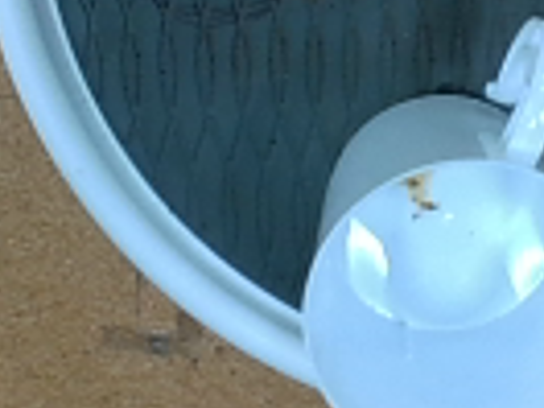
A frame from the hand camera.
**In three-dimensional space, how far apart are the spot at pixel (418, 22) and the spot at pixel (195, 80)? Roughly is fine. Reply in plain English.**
My estimate is 0.06 m.

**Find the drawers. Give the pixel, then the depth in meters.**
No drawers in view, so I can't say.

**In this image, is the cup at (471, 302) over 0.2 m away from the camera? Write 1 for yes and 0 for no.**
1

